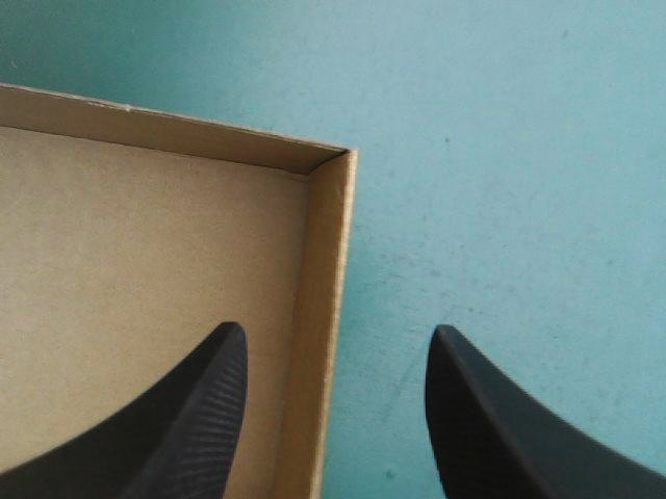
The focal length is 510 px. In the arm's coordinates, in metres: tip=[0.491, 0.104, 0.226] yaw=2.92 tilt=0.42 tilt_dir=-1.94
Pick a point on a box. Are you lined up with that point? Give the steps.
Box: pixel (153, 228)
Where the gripper would land: (320, 317)
Error right in the picture: about -0.079 m
Error up in the picture: about 0.036 m
Picture right, in the arm's axes = (cos(yaw), sin(yaw)) = (cos(2.92), sin(2.92)) = (-0.976, 0.220)
Picture up, in the arm's axes = (-sin(yaw), cos(yaw)) = (-0.220, -0.976)
Move = error right * picture right + error up * picture up = -0.079 * (-0.976, 0.220) + 0.036 * (-0.220, -0.976) = (0.069, -0.053) m
Goal = tip + move = (0.491, 0.104) + (0.069, -0.053) = (0.560, 0.051) m
Length of the move = sqrt(0.069^2 + (-0.053)^2) = 0.087 m
Lined up (within 0.02 m)? 0.087 >= 0.02, so no
